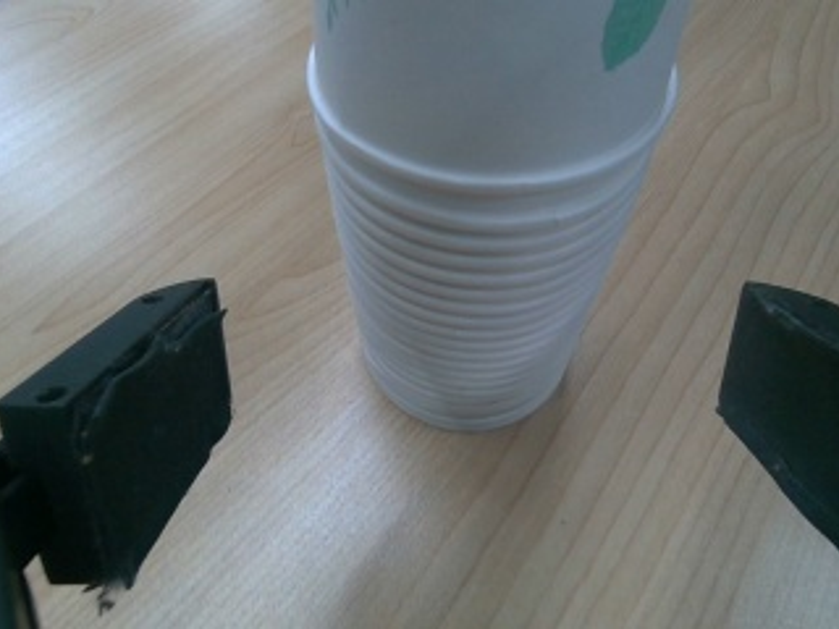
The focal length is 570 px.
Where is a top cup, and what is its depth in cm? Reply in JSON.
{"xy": [481, 87], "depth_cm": 8.4}
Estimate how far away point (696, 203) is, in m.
0.238
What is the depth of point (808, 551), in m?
0.164
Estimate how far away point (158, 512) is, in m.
0.077
